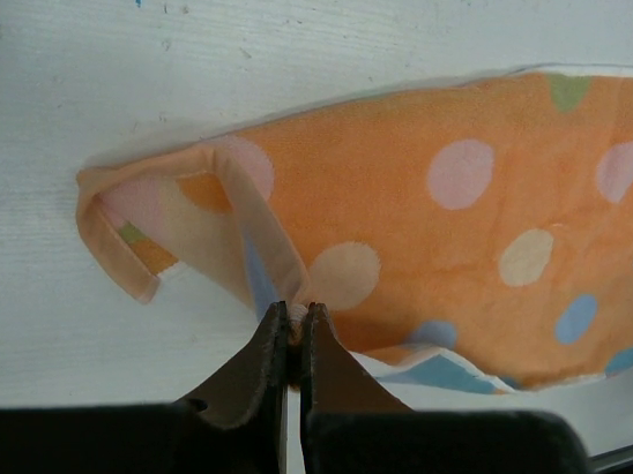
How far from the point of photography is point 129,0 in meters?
0.180

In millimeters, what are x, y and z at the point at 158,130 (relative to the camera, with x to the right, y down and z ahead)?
(-70, -47, 201)

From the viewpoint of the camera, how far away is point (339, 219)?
24.8 centimetres

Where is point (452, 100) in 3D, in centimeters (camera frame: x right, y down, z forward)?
(7.4, -7.4, 24.2)

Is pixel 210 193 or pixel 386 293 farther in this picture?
pixel 386 293

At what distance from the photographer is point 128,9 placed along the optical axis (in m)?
0.181

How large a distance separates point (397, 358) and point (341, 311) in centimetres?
5.3

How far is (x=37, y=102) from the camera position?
0.182 metres

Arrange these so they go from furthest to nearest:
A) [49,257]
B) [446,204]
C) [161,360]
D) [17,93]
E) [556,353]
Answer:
[556,353] → [446,204] → [161,360] → [49,257] → [17,93]

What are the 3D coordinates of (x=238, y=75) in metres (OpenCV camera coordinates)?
(-0.035, -0.073, 0.204)

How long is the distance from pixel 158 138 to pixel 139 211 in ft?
0.115

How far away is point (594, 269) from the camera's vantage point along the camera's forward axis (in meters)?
0.331

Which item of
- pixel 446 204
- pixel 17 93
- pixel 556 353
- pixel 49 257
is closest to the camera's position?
pixel 17 93

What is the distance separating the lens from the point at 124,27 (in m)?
0.183

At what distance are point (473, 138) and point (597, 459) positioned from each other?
39.3 centimetres

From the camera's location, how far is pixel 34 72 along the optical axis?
0.585ft

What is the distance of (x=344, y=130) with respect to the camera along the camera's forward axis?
22.9 centimetres

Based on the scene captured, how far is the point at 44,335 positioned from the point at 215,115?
0.434 ft

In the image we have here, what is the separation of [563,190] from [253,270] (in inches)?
8.33

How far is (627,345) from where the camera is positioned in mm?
382

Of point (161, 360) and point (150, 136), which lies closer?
point (150, 136)

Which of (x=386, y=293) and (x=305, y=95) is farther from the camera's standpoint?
(x=386, y=293)

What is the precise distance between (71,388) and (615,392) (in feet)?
1.481
